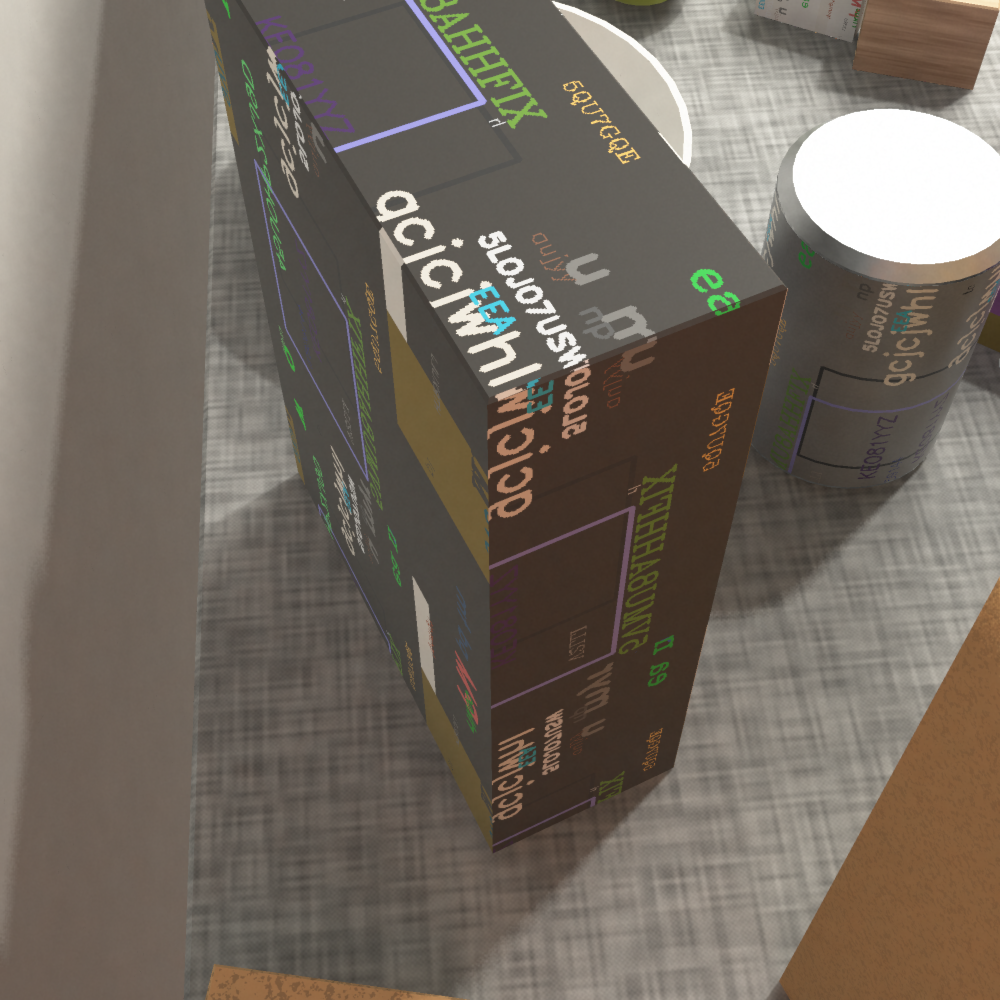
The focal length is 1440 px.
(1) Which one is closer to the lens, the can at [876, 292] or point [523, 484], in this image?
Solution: It looks like point [523, 484] is nearer.
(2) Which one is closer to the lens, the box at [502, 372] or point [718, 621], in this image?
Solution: It looks like the box at [502, 372] is nearer.
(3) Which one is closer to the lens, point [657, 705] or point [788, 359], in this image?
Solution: It looks like point [657, 705] is nearer.
